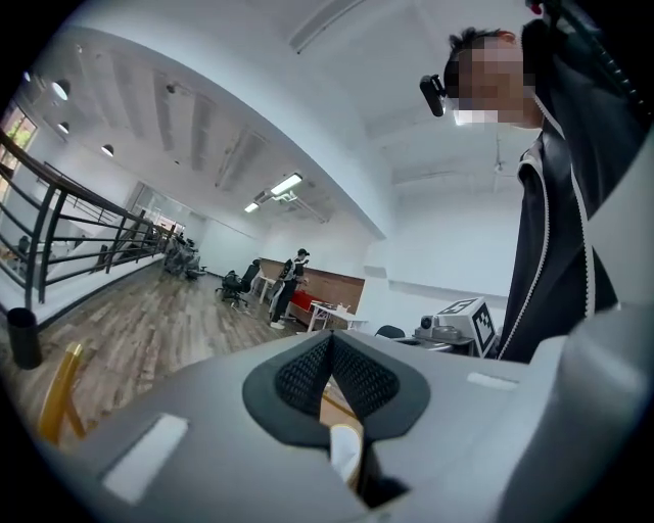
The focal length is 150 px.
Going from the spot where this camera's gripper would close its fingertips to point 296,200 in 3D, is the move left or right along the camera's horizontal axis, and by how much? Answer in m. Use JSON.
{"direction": "left", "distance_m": 0.750}

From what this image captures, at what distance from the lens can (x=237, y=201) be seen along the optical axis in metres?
5.185

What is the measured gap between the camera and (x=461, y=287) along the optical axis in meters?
1.637

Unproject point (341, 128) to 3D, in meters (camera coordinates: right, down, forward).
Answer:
(0.162, -1.567, 1.567)

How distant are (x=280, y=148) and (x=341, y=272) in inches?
97.31

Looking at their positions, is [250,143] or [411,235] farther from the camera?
[250,143]

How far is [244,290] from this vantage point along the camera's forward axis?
11.087ft

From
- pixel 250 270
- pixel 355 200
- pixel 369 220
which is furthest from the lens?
pixel 250 270

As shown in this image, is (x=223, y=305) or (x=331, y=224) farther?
(x=331, y=224)

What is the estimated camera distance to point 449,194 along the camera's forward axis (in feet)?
6.839

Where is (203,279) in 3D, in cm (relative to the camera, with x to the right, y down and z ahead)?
(-385.4, 72.7, 398.8)

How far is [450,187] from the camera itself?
6.693ft

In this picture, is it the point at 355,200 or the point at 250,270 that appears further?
the point at 250,270

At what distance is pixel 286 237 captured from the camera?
5.089 metres

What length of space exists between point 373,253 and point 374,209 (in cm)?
75.1

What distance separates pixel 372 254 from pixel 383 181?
1.225m

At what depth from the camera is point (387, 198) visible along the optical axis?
2.392 m

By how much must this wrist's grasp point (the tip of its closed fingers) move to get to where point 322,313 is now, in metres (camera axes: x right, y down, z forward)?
(-0.121, 0.994, 2.609)

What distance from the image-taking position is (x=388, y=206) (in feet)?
7.958

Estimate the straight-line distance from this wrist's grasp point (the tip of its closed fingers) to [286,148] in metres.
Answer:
1.595

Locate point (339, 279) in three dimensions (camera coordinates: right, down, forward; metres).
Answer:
(0.235, 0.492, 3.204)

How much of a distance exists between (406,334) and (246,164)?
5047 mm

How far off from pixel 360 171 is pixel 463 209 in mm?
1702

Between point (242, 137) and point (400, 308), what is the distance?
440.0cm

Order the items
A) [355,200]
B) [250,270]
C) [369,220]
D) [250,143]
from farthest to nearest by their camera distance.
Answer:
1. [250,270]
2. [250,143]
3. [369,220]
4. [355,200]

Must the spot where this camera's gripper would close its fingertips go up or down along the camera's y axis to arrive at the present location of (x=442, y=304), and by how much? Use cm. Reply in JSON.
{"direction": "down", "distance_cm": 62.2}

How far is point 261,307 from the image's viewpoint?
3.711 m
